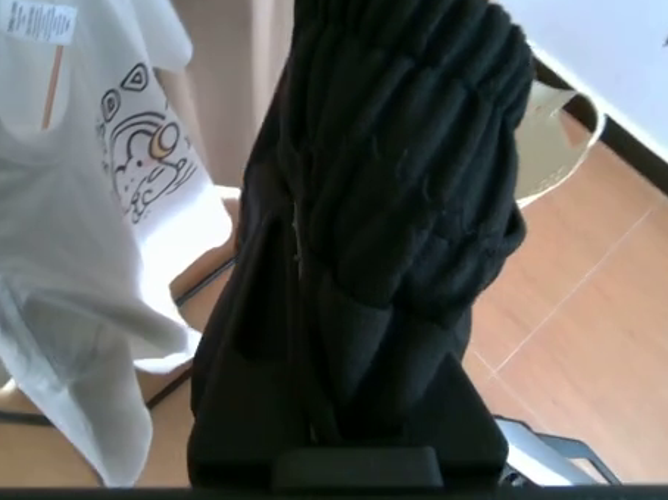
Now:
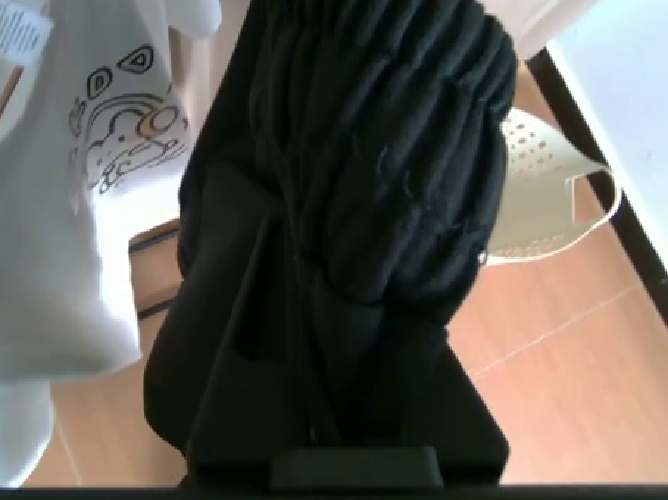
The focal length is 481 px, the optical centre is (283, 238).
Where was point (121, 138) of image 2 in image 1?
[139, 163]
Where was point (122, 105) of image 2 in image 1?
[133, 126]
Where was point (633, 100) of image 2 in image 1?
[585, 32]
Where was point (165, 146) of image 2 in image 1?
[176, 167]
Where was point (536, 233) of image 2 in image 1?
[540, 173]
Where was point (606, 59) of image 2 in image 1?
[547, 6]
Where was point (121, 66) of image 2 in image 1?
[124, 87]
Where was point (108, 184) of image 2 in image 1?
[138, 214]
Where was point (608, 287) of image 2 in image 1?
[633, 208]
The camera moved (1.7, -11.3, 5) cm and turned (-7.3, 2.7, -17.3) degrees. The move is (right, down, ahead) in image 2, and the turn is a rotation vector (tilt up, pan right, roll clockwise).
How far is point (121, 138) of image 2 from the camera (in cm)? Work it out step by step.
Same point in image 1: (139, 163)
Lens distortion: small
Corrected for the turn = (139, 163) rotated by (7.3, -2.7, 17.3) degrees = (149, 52)
Disparity in y = 52 − 138 = -86 px
Pixels from centre = 52 − 238 = -186 px
Depth = (focal length × move down − pixels from centre × move ahead) / disparity = (481 × (-11.3) − (-186) × 5) / (-86) = (-5435.3 − (-930)) / (-86) = -4505.3 / (-86) = 52.4 cm
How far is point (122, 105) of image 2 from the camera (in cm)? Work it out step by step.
Same point in image 1: (133, 126)
Lens distortion: small
Corrected for the turn = (133, 126) rotated by (7.3, -2.7, 17.3) degrees = (153, 11)
Disparity in y = 11 − 105 = -94 px
Pixels from centre = 11 − 238 = -227 px
Depth = (focal length × move down − pixels from centre × move ahead) / disparity = (481 × (-11.3) − (-227) × 5) / (-94) = (-5435.3 − (-1135)) / (-94) = -4300.3 / (-94) = 45.7 cm
